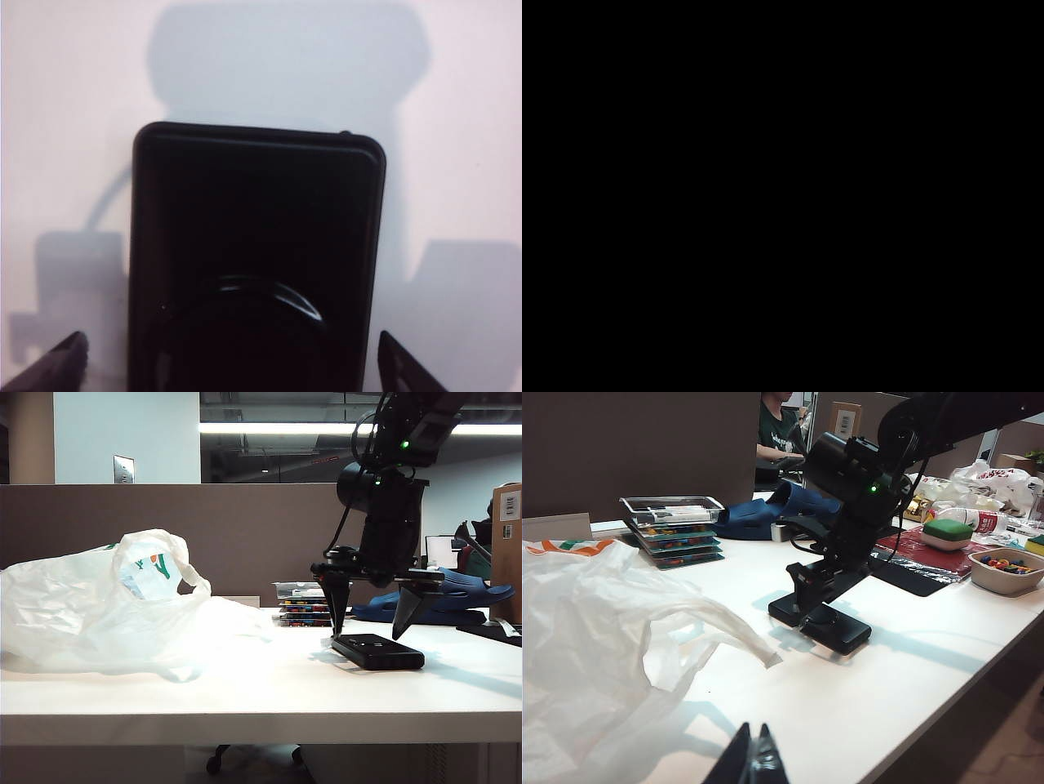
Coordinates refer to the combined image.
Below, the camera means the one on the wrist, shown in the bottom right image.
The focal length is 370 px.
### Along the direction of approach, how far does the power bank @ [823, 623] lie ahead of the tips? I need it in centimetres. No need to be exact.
35 cm.

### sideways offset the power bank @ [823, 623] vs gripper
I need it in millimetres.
51 mm to the right.

